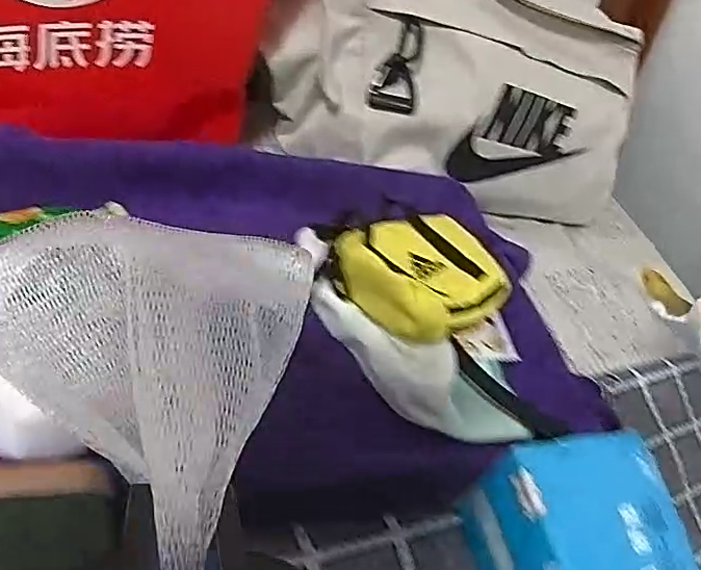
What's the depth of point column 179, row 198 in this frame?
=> Maybe 0.355m.
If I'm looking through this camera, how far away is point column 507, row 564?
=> It's 0.247m away.
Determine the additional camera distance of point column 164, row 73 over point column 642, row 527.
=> I'd say 0.093m.
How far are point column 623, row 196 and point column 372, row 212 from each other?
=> Close to 0.486m.
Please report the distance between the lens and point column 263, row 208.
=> Its depth is about 0.376m.
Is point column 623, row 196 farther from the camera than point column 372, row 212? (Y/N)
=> Y
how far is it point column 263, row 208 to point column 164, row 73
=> Looks like 0.098m.
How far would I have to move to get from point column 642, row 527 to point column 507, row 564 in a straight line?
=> About 0.062m.
